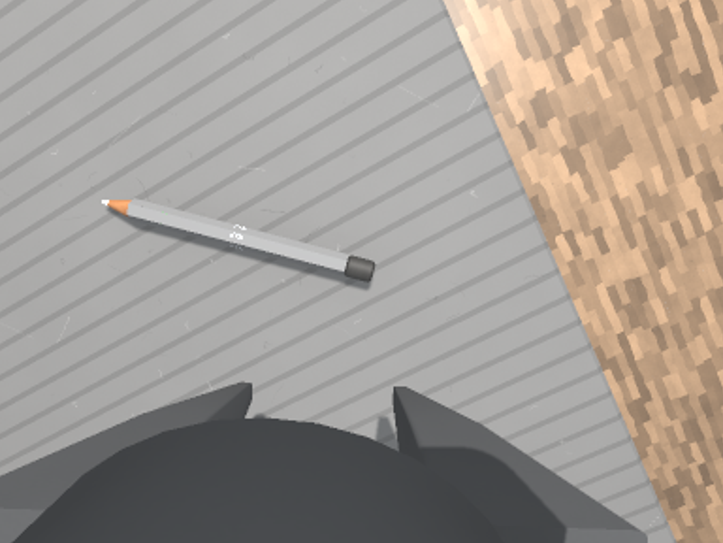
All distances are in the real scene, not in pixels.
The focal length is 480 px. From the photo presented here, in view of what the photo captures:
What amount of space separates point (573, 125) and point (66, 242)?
0.87m

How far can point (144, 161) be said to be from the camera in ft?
0.61

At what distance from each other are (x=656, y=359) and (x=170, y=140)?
993mm

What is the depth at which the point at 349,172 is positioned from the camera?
18.7cm

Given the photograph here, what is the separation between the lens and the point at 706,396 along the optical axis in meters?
0.93

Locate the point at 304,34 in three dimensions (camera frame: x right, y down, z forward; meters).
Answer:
(-0.022, -0.082, 0.183)

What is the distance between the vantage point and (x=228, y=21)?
0.598 feet

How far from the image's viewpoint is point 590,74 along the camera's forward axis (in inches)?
34.52

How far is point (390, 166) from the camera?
18.7 cm

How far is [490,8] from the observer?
86.8 cm

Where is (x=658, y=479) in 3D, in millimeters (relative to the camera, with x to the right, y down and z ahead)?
(594, 426, 948)

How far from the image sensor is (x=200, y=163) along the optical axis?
18.7 cm

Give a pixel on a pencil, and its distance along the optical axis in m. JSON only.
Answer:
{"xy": [245, 238], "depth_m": 0.182}
